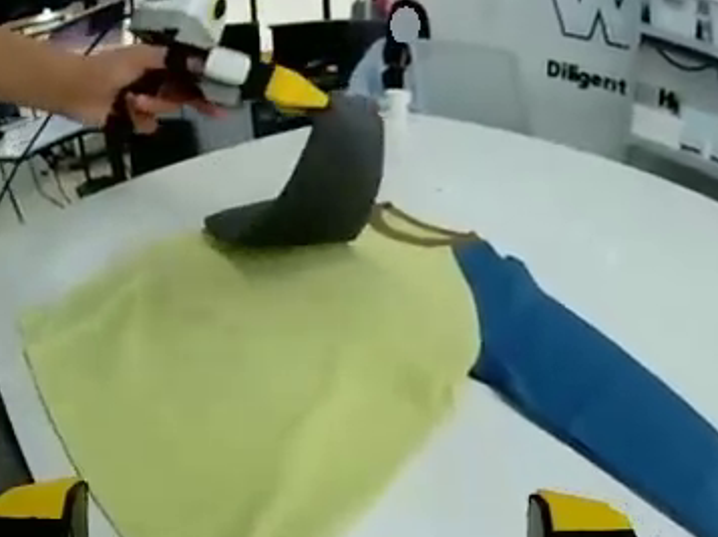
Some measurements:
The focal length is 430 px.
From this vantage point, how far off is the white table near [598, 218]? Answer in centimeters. 57.0cm
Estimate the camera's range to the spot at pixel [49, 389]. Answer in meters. 0.252m
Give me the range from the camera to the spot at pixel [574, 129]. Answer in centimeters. 232.1cm
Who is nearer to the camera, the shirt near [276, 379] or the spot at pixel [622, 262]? The shirt near [276, 379]
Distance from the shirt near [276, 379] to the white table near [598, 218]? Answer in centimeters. 53.4cm
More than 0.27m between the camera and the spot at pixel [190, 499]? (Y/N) N
